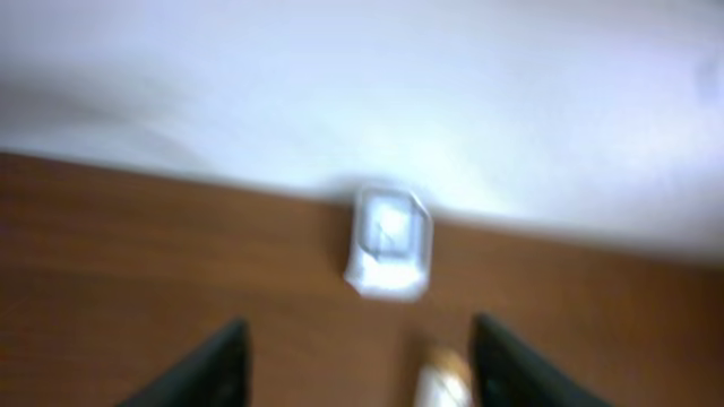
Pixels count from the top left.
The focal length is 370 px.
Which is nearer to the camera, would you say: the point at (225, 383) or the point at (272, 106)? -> the point at (225, 383)
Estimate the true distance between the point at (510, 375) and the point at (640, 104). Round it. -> roughly 18 inches
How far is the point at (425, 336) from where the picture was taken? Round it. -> roughly 20 inches
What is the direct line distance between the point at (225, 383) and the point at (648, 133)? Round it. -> roughly 21 inches
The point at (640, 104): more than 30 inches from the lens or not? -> no
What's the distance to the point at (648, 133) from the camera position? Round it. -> roughly 17 inches
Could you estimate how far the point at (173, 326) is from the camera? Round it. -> roughly 17 inches
